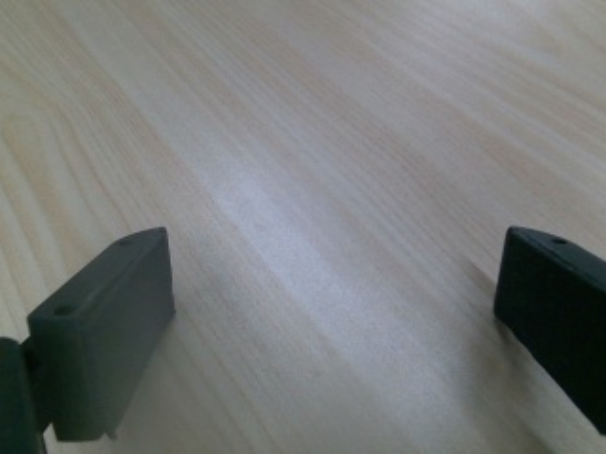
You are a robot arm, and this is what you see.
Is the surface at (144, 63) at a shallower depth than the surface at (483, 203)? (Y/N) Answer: N.
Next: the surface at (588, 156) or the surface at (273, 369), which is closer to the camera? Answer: surface at (273, 369)
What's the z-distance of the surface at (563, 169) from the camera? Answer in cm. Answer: 12
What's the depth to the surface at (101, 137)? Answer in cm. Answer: 13
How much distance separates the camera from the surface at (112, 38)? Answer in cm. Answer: 15
